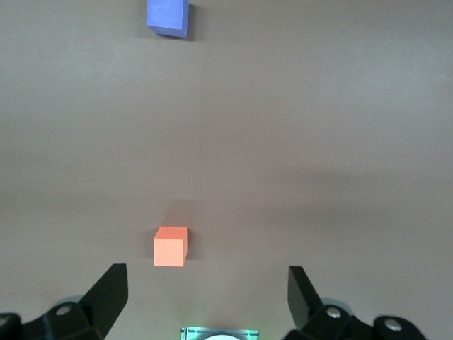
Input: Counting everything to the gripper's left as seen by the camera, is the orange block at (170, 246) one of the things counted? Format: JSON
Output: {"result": "yes"}
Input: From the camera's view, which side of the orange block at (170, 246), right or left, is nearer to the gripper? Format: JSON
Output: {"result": "right"}
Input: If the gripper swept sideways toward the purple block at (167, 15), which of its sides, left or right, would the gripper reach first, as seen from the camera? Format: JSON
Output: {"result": "right"}
